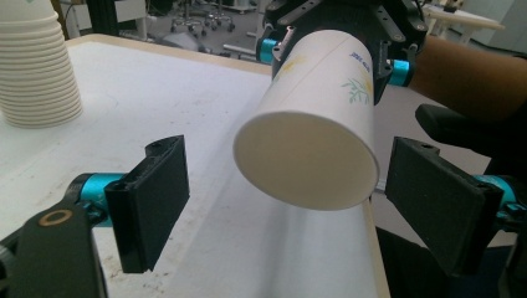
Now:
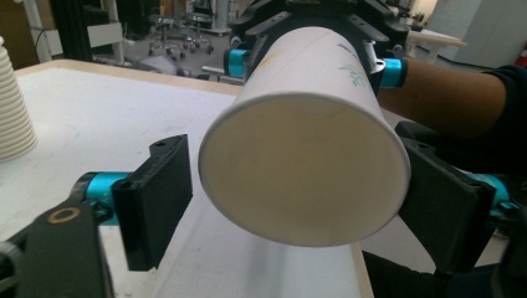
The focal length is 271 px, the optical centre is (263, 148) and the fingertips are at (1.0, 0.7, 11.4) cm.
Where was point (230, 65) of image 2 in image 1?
[262, 52]
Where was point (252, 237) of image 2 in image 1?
[275, 201]
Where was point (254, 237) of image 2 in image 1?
[275, 201]
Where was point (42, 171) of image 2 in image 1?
[90, 134]
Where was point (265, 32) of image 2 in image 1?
[294, 24]
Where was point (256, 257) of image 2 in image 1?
[278, 217]
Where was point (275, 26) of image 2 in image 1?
[304, 17]
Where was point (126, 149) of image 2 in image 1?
[160, 119]
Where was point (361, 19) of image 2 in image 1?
[386, 12]
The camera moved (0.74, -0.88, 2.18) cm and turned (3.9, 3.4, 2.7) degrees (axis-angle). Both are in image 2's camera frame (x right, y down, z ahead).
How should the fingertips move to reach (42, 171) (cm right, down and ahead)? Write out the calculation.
Match in image 1: (90, 134)
Lens distortion: small
Without the rotation = (90, 134) rotated by (-3.9, -3.4, -2.7) degrees = (66, 161)
Disparity in x = 66 − 42 = 24 px
Pixels from centre = 66 − 263 = -197 px
Depth = (focal length × move right − pixels from centre × move ahead) ÷ disparity = (271 × 0.74 − (-197) × 2.18) ÷ 24 = (200.54 − (-429.46)) ÷ 24 = 630 ÷ 24 = 26.2 cm
Right of the camera ≈ -21.6 cm
Down from the camera ≈ 2.3 cm
Offset = (right, down, depth) − fingertips = (-21.6, 2.3, 26.2) − (1.0, 0.7, 11.4) = (-22.6, 1.6, 14.8) cm
Would the fingertips close on that exact spot? no
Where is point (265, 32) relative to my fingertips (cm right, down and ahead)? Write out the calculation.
Match in image 1: (294, 24)
Lens distortion: too large to triangulate
Estimated depth ≈ 16.1 cm
Right of the camera = (x − centre x) × depth ÷ focal length = (265 − 263) × 16.1 ÷ 271 = 0.1 cm
Down from the camera = (y − centre y) × depth ÷ focal length = (32 − 148) × 16.1 ÷ 271 = -6.9 cm
Offset = (right, down, depth) − fingertips = (0.1, -6.9, 16.1) − (1.0, 0.7, 11.4) = (-0.9, -7.6, 4.7) cm
Would the fingertips close on that exact spot? no
